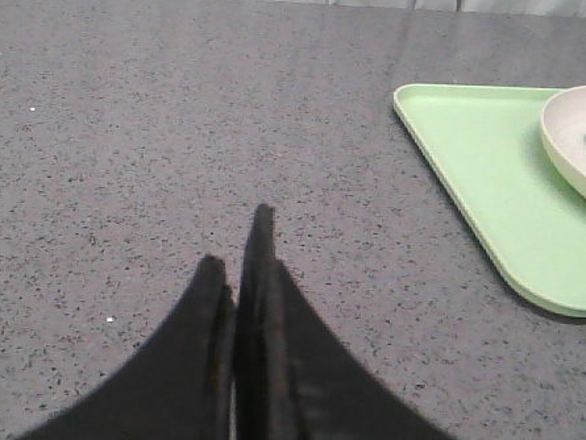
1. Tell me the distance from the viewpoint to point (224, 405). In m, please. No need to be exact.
approx. 0.09m
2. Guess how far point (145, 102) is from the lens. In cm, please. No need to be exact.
approx. 51cm
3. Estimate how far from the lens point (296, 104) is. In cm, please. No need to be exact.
approx. 54cm
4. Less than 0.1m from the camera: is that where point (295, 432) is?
yes
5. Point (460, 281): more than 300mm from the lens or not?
yes
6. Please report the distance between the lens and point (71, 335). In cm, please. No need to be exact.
approx. 31cm
